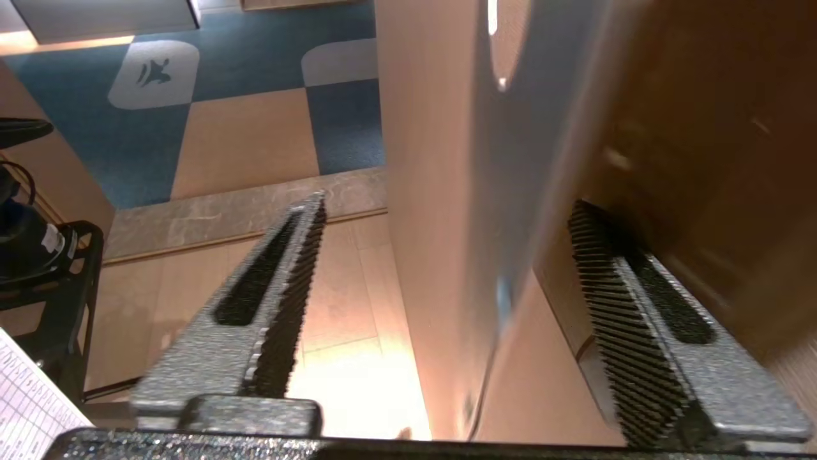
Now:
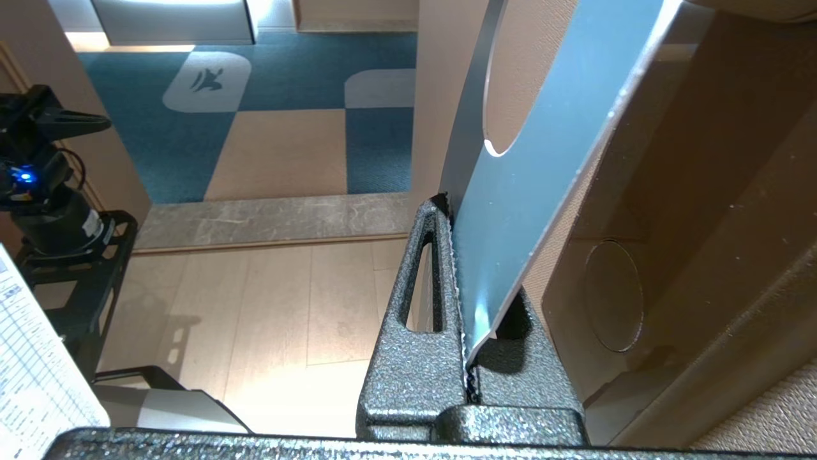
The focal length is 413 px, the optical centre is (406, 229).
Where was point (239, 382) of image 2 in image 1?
hidden
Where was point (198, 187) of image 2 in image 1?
[163, 186]
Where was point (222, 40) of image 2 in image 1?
[163, 27]
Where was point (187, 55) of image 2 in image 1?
[128, 47]
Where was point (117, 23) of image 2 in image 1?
[44, 19]
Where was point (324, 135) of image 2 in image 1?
[287, 118]
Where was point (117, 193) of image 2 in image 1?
[75, 203]
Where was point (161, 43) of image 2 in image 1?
[95, 37]
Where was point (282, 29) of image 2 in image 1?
[226, 9]
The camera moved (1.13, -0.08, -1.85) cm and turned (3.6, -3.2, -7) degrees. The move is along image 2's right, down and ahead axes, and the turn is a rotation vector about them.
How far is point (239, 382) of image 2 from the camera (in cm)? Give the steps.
Same point in image 1: hidden, so can't triangulate
Depth by eye ≈ 105.3 cm
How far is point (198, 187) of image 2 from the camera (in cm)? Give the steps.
Same point in image 1: (163, 186)
Lens distortion: small
Without the rotation = (163, 186) rotated by (-3.6, 3.2, 7) degrees = (200, 186)
Disparity in x = 200 - 198 = 2 px, too small to triangulate
Depth by eye ≈ 161.0 cm
